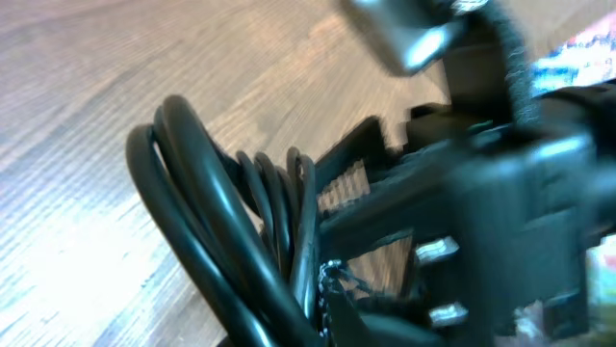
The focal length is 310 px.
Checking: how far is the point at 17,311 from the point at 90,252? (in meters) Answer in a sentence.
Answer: The real-world distance between the point at 17,311 and the point at 90,252 is approximately 0.063 m.
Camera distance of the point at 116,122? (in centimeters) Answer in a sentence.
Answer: The point at 116,122 lies at roughly 36.2 cm from the camera.
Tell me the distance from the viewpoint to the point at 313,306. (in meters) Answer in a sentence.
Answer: The range from the camera to the point at 313,306 is 0.075 m.
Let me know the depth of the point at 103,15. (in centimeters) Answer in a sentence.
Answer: The camera sees the point at 103,15 at a depth of 41.6 cm.
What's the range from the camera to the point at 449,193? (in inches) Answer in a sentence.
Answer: In this image, the depth of the point at 449,193 is roughly 3.3 in.
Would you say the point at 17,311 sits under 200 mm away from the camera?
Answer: no
